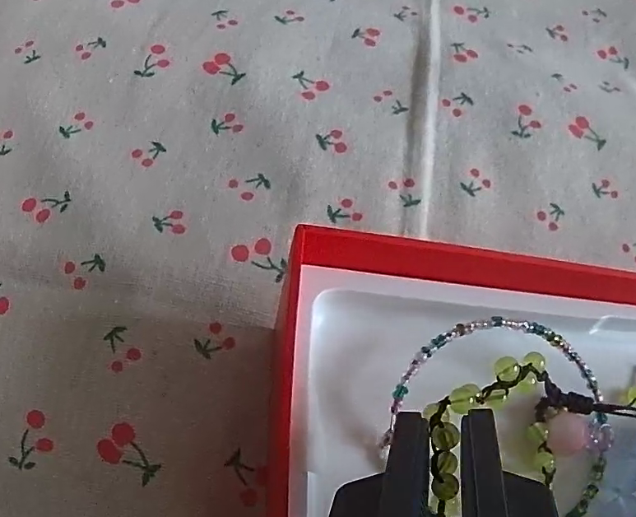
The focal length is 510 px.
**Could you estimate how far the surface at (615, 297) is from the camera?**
It's 161mm away.

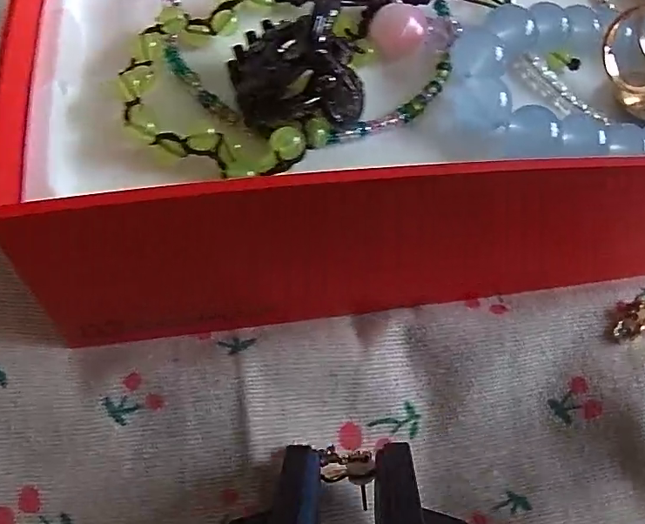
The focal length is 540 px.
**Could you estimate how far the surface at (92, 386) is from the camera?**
It's 127mm away.

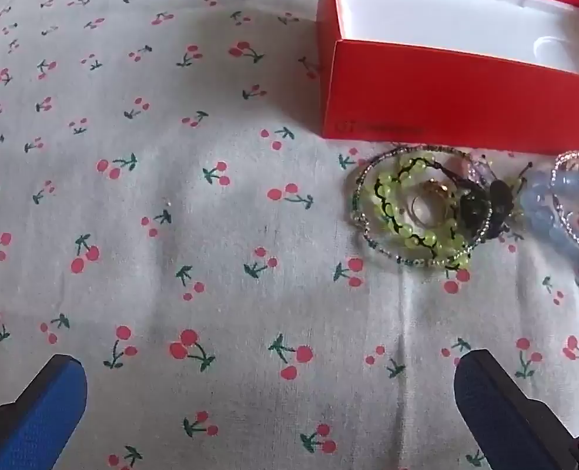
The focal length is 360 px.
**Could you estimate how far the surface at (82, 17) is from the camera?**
It's 241mm away.

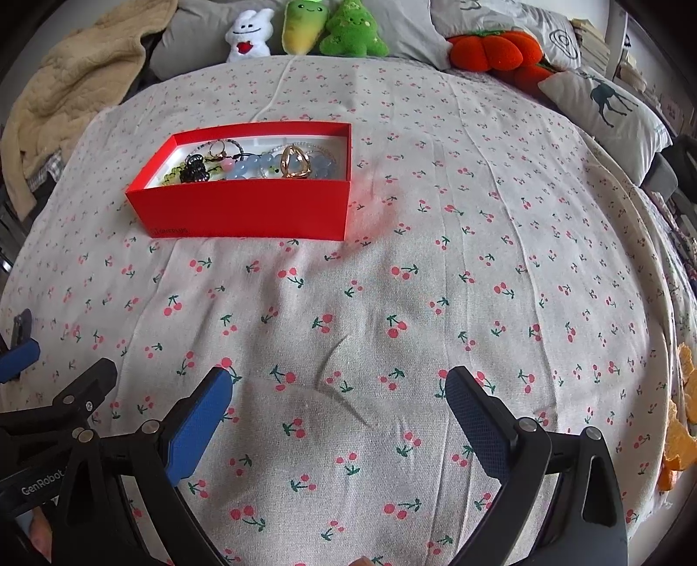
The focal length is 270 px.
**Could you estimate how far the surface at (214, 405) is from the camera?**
It's 89mm away.

